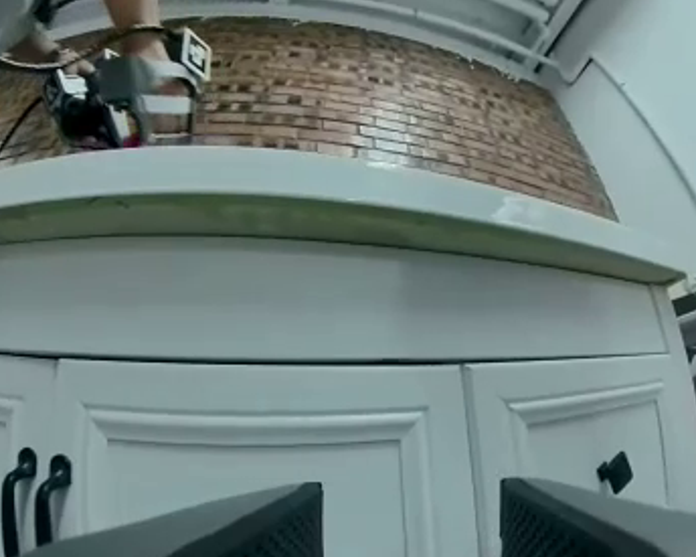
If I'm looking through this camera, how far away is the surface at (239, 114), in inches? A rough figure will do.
It's roughly 39 in from the lens.
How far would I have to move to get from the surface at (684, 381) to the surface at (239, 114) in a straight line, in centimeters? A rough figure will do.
approx 128 cm
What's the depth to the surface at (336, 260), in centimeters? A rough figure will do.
Somewhere near 22 cm.
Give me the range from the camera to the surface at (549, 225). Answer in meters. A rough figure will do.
Roughly 0.23 m.
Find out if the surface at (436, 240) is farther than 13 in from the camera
no
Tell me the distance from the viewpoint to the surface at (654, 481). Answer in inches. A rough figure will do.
Roughly 7 in from the viewpoint.
